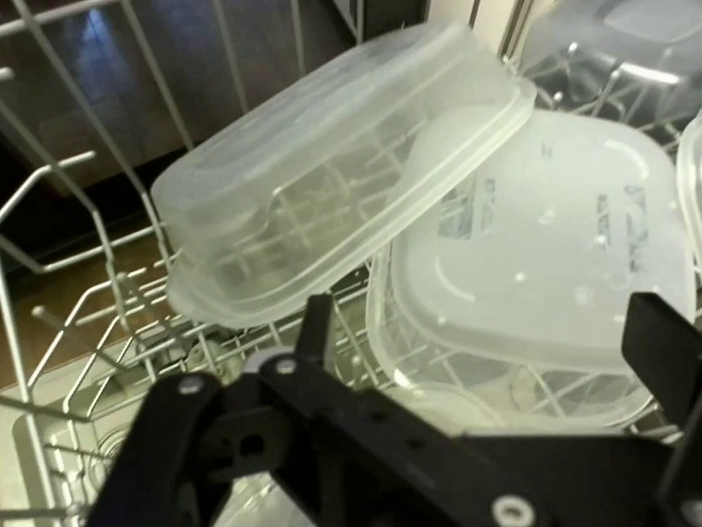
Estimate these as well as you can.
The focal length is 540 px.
The distance between the lens and the point at [159, 57] is 1.122m.
The distance between the lens and the point at [210, 191] is 0.233m.
The distance between the lens and the point at [16, 189] is 0.728m.
The distance between the lens and the point at [688, 102] is 0.311m.
The distance between the lens and the point at [476, 108] is 0.272m.
The distance between the lens and the point at [22, 110] is 1.077m.
